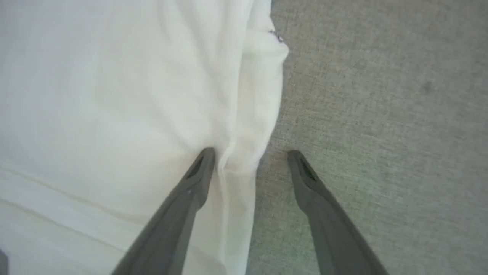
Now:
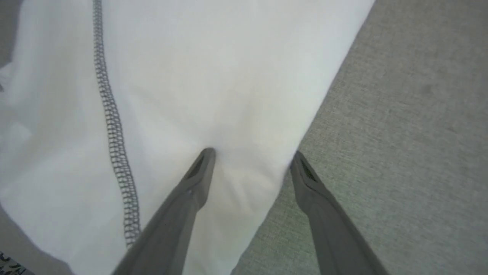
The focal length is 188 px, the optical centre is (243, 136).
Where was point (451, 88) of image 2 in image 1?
[371, 85]
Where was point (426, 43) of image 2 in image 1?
[342, 32]
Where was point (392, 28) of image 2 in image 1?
[301, 18]
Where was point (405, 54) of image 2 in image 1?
[315, 49]
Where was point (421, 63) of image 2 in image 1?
[335, 58]
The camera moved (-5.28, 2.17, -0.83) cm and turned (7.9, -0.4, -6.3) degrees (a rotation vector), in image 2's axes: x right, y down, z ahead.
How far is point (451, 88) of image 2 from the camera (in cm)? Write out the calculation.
Match in image 1: (371, 85)
Lens distortion: too large to triangulate
Depth ~ 9.9 cm
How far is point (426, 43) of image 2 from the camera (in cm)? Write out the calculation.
Match in image 1: (342, 32)
Lens distortion: too large to triangulate
Depth ~ 10.3 cm
